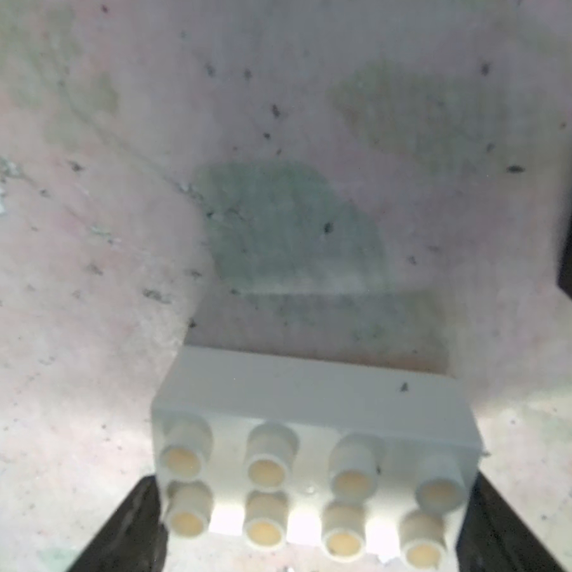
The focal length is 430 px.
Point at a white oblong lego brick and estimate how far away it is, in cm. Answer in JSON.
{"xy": [265, 538], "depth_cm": 8.5}
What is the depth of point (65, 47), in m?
0.076
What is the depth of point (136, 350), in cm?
10.0
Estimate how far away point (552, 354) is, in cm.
9.9
